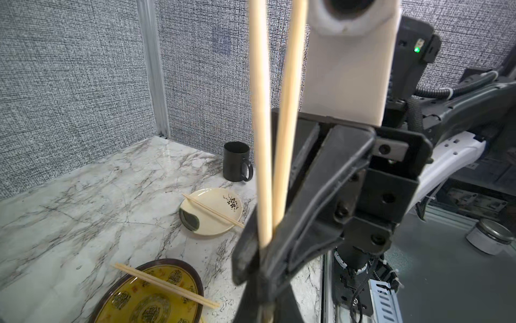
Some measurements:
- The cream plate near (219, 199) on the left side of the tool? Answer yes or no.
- yes
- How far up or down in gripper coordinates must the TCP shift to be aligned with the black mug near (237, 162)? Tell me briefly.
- You'd move 5.7 inches down.
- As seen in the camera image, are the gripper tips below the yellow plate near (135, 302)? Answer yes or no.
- No.
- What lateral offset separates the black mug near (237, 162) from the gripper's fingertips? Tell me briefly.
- Roughly 3.0 inches to the left.
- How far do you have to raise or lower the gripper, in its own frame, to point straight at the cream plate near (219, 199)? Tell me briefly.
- It's 8.1 inches down in the gripper's frame.
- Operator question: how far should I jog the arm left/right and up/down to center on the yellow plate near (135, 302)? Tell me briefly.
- About 7.9 inches to the left and 8.5 inches down.
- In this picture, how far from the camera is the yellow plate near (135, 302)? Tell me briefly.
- Roughly 11.0 inches from the viewpoint.
